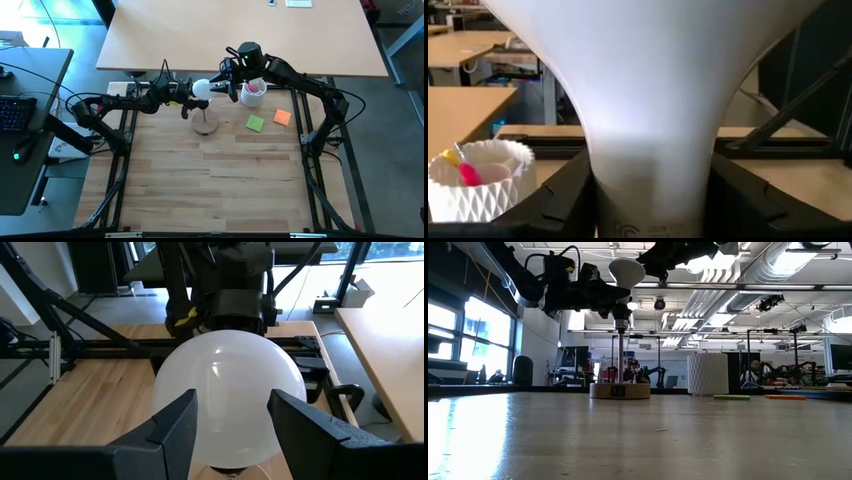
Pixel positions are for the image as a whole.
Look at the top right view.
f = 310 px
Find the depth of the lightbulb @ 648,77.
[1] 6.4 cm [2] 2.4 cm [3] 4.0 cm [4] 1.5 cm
[1] 6.4 cm
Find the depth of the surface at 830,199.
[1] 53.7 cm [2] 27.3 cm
[1] 53.7 cm
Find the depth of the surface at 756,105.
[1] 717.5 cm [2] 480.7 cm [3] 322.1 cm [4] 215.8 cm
[3] 322.1 cm
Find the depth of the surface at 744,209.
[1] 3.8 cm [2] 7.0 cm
[2] 7.0 cm
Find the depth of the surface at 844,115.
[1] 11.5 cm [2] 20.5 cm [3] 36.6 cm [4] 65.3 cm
[4] 65.3 cm
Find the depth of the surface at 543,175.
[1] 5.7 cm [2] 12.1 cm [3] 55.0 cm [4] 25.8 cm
[3] 55.0 cm
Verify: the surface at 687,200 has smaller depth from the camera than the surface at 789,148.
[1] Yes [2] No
[1] Yes
